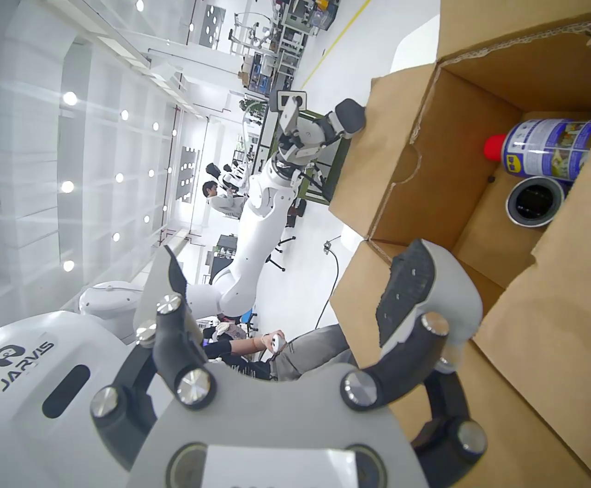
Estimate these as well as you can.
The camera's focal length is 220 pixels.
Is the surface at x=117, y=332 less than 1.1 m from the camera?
yes
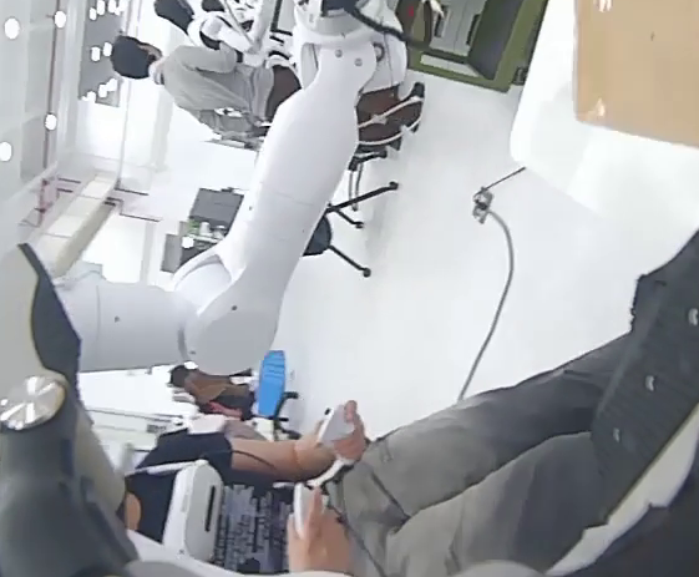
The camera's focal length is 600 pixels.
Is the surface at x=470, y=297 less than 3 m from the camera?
yes
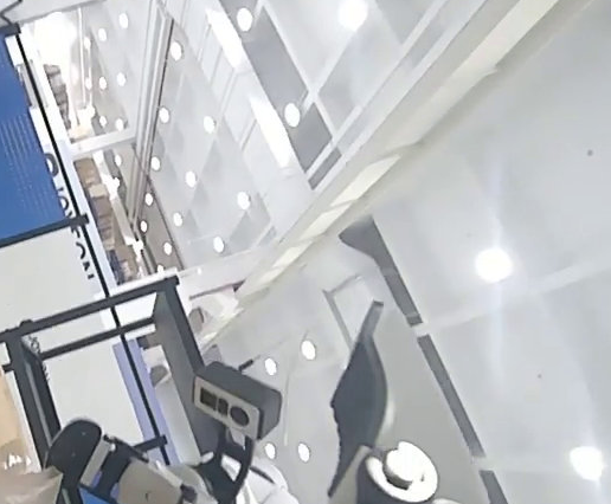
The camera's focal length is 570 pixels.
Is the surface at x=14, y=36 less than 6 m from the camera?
yes
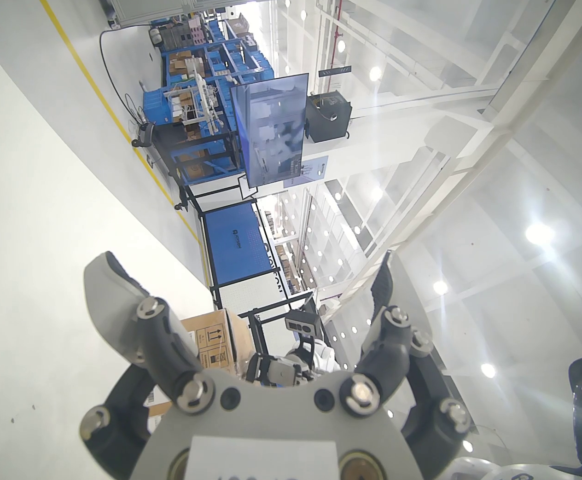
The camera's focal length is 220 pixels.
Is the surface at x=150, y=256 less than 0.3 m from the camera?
no
